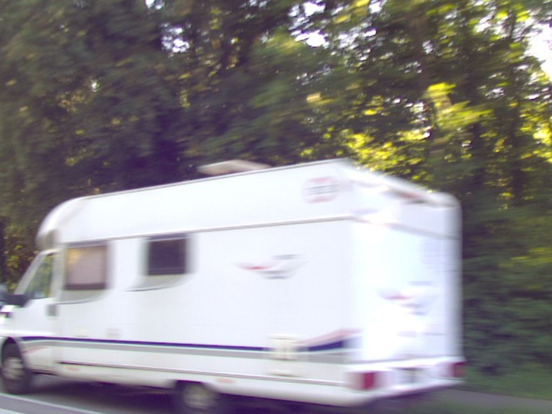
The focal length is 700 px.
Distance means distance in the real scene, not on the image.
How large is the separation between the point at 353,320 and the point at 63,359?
426 centimetres

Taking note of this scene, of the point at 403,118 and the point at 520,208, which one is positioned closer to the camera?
the point at 520,208

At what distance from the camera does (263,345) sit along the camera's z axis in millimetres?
6883

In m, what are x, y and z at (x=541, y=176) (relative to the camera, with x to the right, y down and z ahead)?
(5.40, -0.57, 14.54)

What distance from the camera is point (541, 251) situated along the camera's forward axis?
1266cm

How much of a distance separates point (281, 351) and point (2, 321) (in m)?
5.27

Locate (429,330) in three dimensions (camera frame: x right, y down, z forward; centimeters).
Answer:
(163, 128, 745)

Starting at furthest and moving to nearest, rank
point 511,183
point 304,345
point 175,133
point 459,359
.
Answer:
1. point 175,133
2. point 511,183
3. point 459,359
4. point 304,345

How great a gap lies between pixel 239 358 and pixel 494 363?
21.2 feet

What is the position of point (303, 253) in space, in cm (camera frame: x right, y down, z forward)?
(27, 45, 671)

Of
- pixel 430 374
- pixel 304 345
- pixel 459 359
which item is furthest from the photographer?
pixel 459 359

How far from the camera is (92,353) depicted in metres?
8.39

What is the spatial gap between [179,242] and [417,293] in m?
3.13

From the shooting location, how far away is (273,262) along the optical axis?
6.92 m

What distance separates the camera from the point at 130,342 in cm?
804

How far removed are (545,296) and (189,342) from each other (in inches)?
311

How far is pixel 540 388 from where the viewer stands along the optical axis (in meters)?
11.0

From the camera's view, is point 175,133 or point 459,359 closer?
point 459,359

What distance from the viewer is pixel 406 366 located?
22.5 feet

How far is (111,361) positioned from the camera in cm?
817

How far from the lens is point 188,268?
7.63m

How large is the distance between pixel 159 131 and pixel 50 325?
27.7 ft

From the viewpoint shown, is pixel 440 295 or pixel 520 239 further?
pixel 520 239
